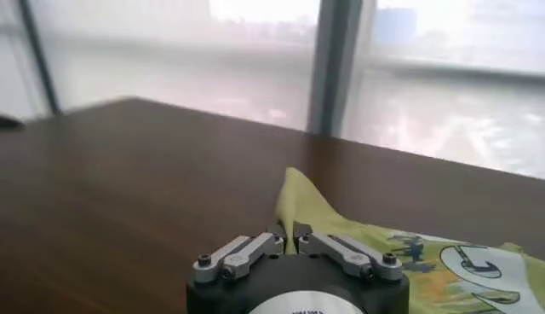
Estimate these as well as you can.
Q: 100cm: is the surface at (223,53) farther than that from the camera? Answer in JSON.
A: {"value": false}
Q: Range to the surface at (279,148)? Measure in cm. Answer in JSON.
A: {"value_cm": 62.9}
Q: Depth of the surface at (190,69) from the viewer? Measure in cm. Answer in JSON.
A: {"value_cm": 92.9}
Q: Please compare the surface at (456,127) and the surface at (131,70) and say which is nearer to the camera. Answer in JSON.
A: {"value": "surface at (456,127)"}
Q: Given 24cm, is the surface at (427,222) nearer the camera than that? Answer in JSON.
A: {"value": false}
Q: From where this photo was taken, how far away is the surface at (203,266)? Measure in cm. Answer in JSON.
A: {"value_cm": 14.9}
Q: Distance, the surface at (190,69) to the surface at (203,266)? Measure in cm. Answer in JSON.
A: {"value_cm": 89.3}
